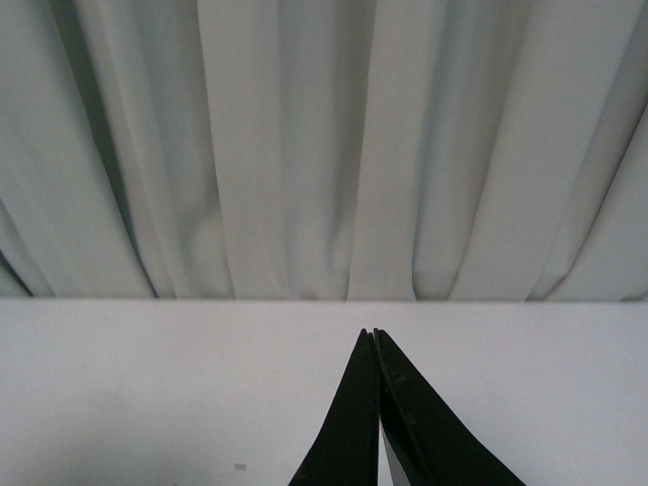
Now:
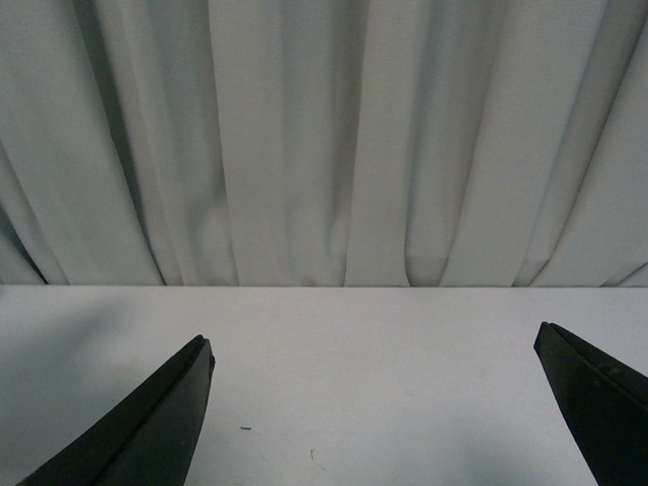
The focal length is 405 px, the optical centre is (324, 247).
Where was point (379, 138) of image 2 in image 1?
[386, 145]
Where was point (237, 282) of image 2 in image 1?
[233, 296]
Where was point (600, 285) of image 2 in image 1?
[620, 299]
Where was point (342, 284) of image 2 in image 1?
[345, 297]
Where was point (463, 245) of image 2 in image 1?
[475, 259]
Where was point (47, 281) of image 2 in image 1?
[31, 294]
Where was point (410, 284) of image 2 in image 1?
[417, 298]
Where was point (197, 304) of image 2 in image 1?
[190, 319]
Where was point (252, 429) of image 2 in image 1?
[247, 468]
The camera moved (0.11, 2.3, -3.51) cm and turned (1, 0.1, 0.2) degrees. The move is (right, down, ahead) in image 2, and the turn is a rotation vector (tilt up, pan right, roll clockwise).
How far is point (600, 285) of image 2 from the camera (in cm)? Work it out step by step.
Same point in image 1: (620, 299)
Lens distortion: small
Corrected for the turn = (620, 299) rotated by (-1, -0.1, -0.2) degrees = (620, 305)
Shift in x = 620 − 600 = 20 px
Pixels from centre = 620 − 324 = 296 px
Depth = (focal length × move right − pixels from centre × move ahead) ÷ shift = (405 × 0.11 − 296 × (-3.51)) ÷ 20 = (44.55 − (-1038.96)) ÷ 20 = 1083.51 ÷ 20 = 54.2 cm
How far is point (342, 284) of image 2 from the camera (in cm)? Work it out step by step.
Same point in image 1: (345, 297)
Lens distortion: small
Corrected for the turn = (345, 297) rotated by (-1, -0.1, -0.2) degrees = (345, 304)
Shift in y = 304 − 284 = 20 px
Pixels from centre = 304 − 247 = 57 px
Depth = (focal length × move down − pixels from centre × move ahead) ÷ shift = (405 × 2.3 − 57 × (-3.51)) ÷ 20 = (931.5 − (-200.07)) ÷ 20 = 1131.57 ÷ 20 = 56.6 cm
